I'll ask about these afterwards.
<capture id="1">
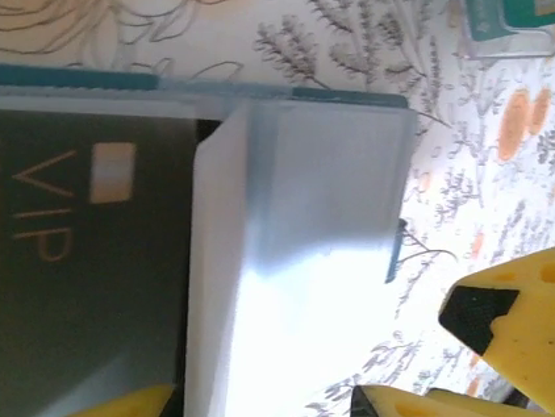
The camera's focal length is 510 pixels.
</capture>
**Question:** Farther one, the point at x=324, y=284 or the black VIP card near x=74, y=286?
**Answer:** The point at x=324, y=284

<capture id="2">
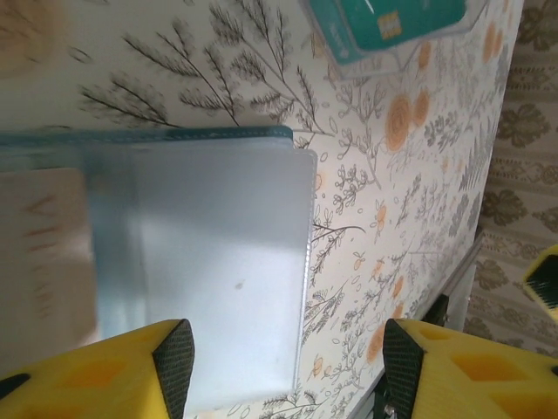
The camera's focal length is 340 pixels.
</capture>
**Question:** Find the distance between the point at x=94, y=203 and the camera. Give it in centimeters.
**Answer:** 9.6 cm

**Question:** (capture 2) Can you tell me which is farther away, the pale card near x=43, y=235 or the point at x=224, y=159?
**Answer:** The point at x=224, y=159

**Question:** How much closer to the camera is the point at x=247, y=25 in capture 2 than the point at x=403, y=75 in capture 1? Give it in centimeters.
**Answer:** 5.7 cm

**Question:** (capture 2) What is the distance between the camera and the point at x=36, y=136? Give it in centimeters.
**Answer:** 8.3 cm

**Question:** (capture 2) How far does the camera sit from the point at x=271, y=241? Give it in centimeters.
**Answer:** 14.1 cm

